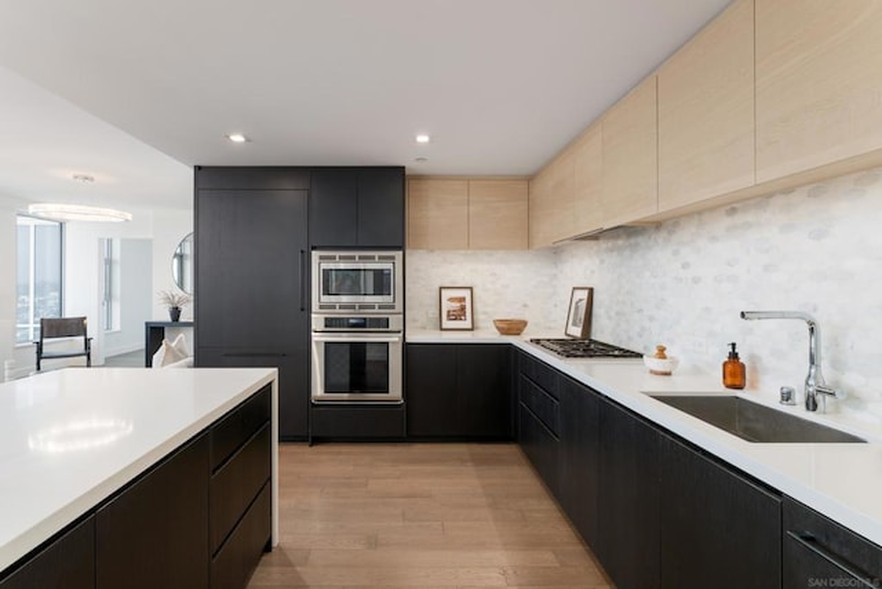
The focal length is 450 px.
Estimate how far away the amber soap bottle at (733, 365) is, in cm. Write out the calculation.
Endpoints: (733, 342), (733, 389)
Physical size ≈ 19.9 cm
Size in pixels = 389 − 342 = 47 px
Depth = focal length × physical size / size in pixels = 450 × 19.9 / 47 = 190.5 cm
